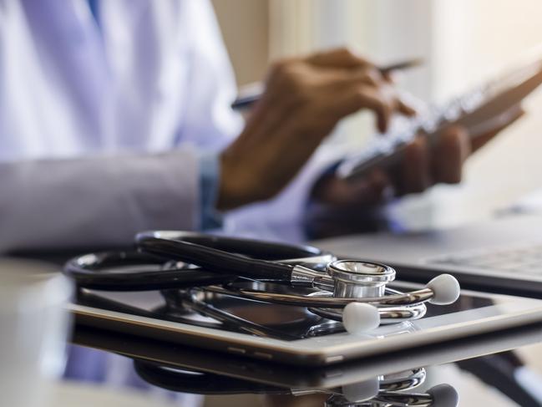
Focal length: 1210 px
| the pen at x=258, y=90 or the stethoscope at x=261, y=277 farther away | the pen |
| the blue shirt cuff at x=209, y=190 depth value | 84.6 cm |
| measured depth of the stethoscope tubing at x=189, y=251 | 54.0 cm |
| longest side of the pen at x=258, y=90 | 14.9 cm |
